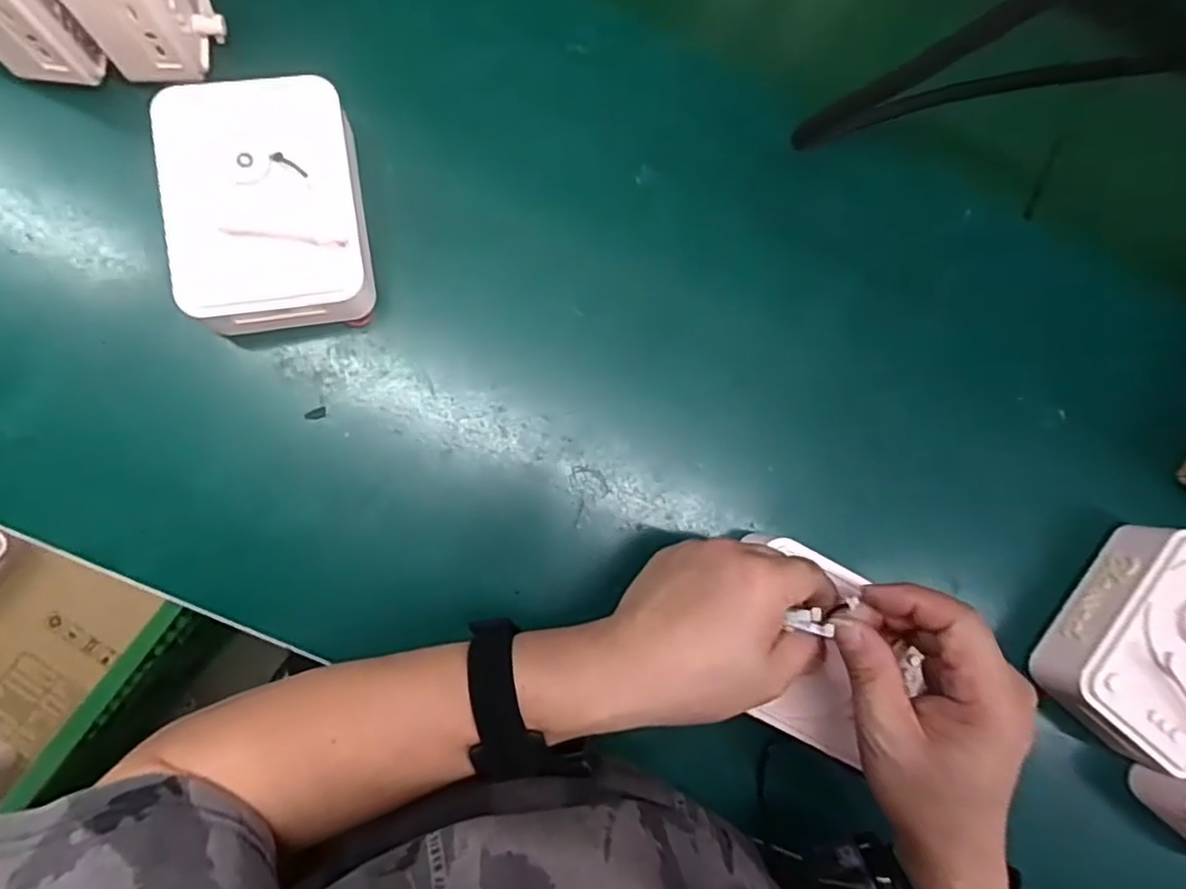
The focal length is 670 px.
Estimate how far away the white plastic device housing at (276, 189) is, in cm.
37.8
